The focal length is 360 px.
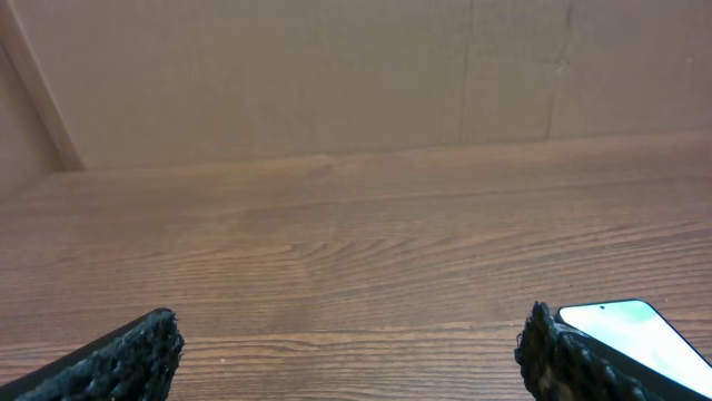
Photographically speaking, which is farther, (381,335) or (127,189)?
(127,189)

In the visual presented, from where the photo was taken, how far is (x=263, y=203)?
48.4 cm

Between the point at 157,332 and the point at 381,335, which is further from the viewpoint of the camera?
the point at 381,335

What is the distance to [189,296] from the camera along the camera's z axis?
1.121 feet

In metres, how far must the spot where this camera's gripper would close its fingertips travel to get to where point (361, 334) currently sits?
0.21

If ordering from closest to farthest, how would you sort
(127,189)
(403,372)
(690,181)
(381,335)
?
(403,372), (381,335), (690,181), (127,189)

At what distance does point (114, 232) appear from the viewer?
44.9cm

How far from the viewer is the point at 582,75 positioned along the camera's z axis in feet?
1.82

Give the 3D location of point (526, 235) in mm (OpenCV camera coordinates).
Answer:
(181, 37, 384)

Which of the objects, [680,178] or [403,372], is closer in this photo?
[403,372]

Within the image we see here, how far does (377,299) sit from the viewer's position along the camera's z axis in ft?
1.06

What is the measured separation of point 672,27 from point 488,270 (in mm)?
497

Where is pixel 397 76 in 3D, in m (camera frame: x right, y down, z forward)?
(0.062, -0.192, 0.555)

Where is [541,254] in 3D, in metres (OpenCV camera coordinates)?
(0.182, 0.053, 0.356)

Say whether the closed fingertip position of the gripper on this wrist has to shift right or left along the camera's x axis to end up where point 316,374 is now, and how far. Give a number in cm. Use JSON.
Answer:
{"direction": "left", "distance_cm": 2.9}

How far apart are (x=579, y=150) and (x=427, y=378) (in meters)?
0.46

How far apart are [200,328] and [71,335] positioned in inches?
4.52

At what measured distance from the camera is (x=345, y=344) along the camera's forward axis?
0.28 meters

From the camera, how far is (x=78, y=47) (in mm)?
529

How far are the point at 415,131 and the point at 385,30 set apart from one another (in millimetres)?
162

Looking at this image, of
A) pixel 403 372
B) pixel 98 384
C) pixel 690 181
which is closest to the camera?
pixel 98 384

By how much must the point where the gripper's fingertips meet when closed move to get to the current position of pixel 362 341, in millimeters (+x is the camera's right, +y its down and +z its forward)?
(5, 77, 190)

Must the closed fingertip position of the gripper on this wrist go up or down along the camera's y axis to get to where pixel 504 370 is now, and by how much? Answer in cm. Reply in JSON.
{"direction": "down", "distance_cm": 8.6}

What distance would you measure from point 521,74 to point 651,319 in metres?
0.40

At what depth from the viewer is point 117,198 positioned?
0.53 metres

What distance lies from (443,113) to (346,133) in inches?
6.30

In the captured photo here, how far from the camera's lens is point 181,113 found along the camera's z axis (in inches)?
22.77
